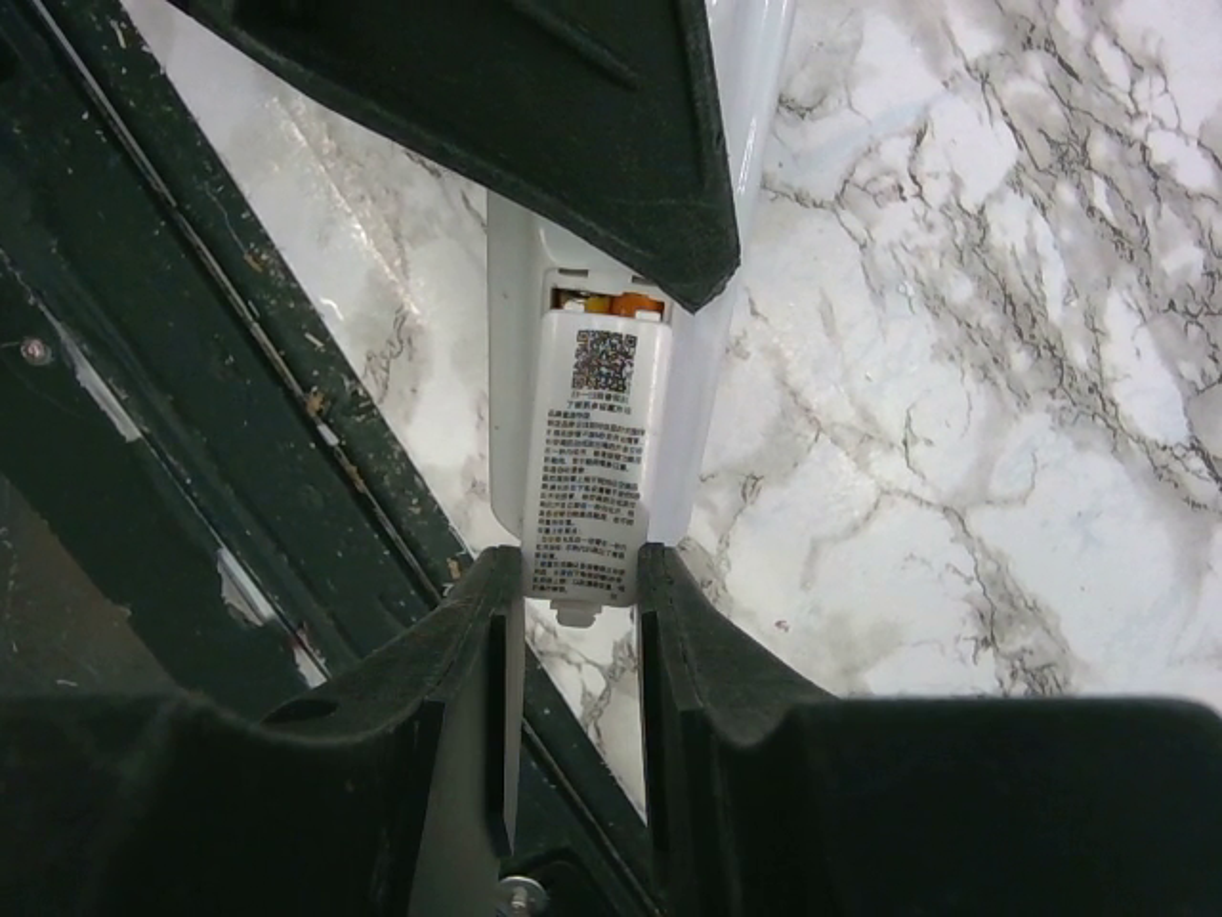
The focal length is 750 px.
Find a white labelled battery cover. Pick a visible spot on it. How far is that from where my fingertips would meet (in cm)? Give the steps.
Where the fingertips would meet: pixel (585, 562), depth ≈ 14.9 cm
White labelled battery cover: pixel (604, 363), depth ≈ 13.4 cm
Ahead = object depth - fingertip depth = 13.4 - 14.9 = -1.5 cm
Right of the fingertips ≈ 0.4 cm
Down from the fingertips ≈ -3.7 cm
Straight-line distance = √(ahead² + right² + down²) = √((-1.5)² + 0.4² + (-3.7)²) = 4.0 cm
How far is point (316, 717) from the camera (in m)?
0.067
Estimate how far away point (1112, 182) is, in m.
0.292
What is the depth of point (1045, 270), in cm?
30.1
